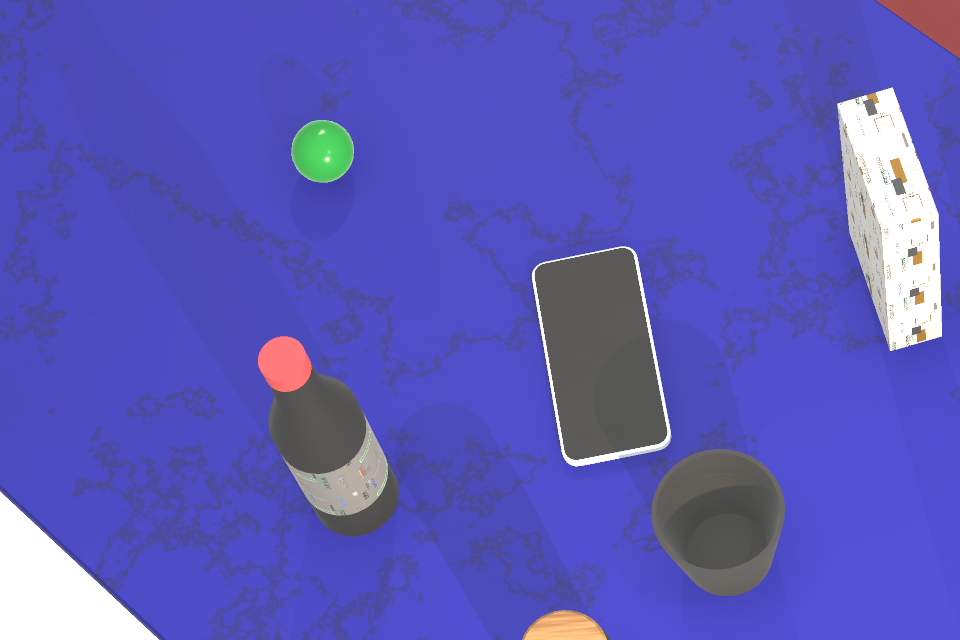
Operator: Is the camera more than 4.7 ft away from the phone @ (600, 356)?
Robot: yep
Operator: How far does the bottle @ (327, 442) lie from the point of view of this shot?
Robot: 5.9 ft, roughly.
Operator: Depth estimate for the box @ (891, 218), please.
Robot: Maybe 5.8 ft.
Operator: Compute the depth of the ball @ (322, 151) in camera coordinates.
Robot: About 6.6 ft.
